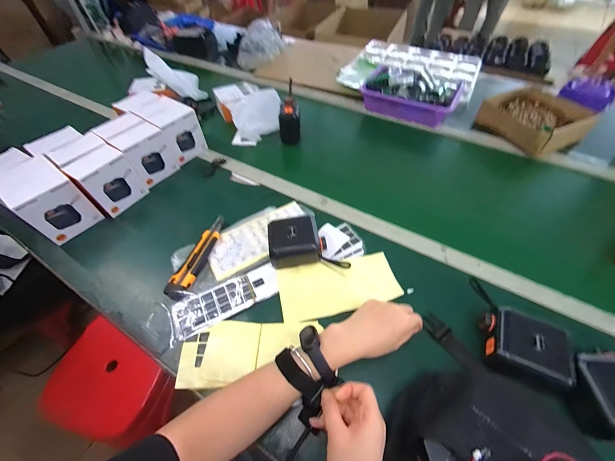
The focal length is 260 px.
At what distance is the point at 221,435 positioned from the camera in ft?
0.95

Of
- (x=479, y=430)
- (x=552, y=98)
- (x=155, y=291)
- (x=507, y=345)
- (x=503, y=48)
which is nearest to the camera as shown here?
(x=479, y=430)

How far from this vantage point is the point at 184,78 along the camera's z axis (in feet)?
2.89

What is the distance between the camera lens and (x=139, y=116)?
25.99 inches

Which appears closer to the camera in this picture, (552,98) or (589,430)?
(589,430)

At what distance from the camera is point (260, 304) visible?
44.7 cm

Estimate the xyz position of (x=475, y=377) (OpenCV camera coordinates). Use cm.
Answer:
(22.3, 19.5, 34.9)

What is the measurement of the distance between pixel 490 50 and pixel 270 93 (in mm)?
2234

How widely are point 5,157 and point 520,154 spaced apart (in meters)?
1.21

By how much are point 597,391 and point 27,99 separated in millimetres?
1441

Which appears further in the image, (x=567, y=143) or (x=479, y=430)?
(x=567, y=143)

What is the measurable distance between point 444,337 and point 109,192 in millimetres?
699

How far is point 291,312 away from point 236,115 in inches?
21.91

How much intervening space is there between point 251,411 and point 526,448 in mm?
303

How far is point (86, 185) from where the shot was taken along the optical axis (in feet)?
1.69

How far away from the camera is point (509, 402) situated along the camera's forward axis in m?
0.33

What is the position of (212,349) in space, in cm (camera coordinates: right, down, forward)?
(-14.5, 18.0, 39.8)

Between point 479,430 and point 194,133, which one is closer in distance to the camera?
point 479,430

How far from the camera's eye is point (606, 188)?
71.3 centimetres

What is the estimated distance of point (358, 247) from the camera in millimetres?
514

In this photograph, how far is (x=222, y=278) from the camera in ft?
1.56

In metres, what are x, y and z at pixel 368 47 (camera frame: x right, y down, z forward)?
(0.266, -0.799, 1.146)

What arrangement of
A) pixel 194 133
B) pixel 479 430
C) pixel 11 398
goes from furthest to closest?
pixel 11 398
pixel 194 133
pixel 479 430
